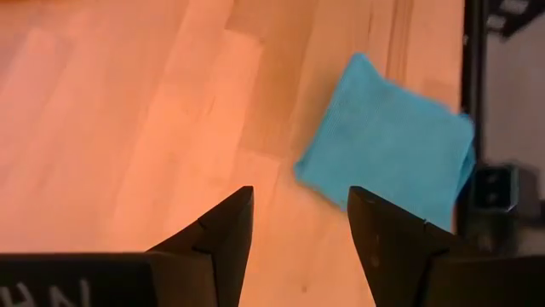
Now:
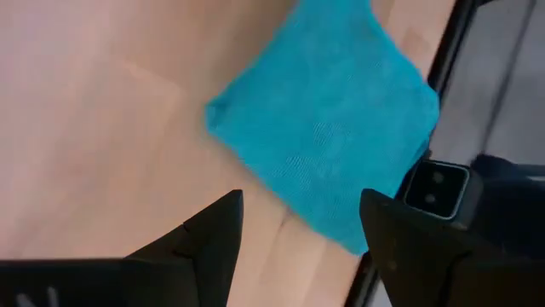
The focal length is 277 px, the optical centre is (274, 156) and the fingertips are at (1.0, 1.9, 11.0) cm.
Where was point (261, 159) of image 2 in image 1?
[336, 191]
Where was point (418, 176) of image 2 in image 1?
[477, 182]
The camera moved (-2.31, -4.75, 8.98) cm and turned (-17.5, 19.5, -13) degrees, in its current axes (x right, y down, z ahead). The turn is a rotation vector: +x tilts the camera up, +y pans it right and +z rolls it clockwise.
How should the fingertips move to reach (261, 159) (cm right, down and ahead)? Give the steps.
In image 1: (336, 191)
Lens distortion: small
Without the rotation = (336, 191) rotated by (17.5, -19.5, 13) degrees = (241, 108)
Parallax in y = 108 - 159 = -51 px
Pixels from centre = 108 - 156 = -48 px
Depth = (focal length * move down - pixels from centre * move ahead) / parallax = (277 * (-4.75) - (-48) * 8.98) / (-51) = (-1315.75 - (-431.04)) / (-51) = -884.71 / (-51) = 17.3 cm
Right of the camera = (x - centre x) * depth / focal length = (261 - 274) * 17.3 / 277 = -0.8 cm
Down from the camera = (y - centre y) * depth / focal length = (159 - 156) * 17.3 / 277 = 0.2 cm
From the fingertips = (right, down, depth) - fingertips = (-0.8, 0.2, 17.3) - (1.0, 1.9, 11.0) = (-1.8, -1.7, 6.3) cm
Between the fingers? no
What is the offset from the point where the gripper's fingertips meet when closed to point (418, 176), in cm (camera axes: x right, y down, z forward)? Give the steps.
In image 1: (477, 182)
Lens distortion: small
Without the rotation = (477, 182) rotated by (17.5, -19.5, 13) degrees = (357, 128)
Parallax in x = 357 - 418 = -61 px
Pixels from centre = 357 - 274 = 83 px
Depth = (focal length * move right - pixels from centre * move ahead) / parallax = (277 * (-2.31) - 83 * 8.98) / (-61) = (-639.87 - 745.34) / (-61) = -1385.21 / (-61) = 22.7 cm
Right of the camera = (x - centre x) * depth / focal length = (418 - 274) * 22.7 / 277 = 11.8 cm
Down from the camera = (y - centre y) * depth / focal length = (176 - 156) * 22.7 / 277 = 1.6 cm
From the fingertips = (right, down, depth) - fingertips = (11.8, 1.6, 22.7) - (1.0, 1.9, 11.0) = (10.8, -0.3, 11.7) cm
Between the fingers? no
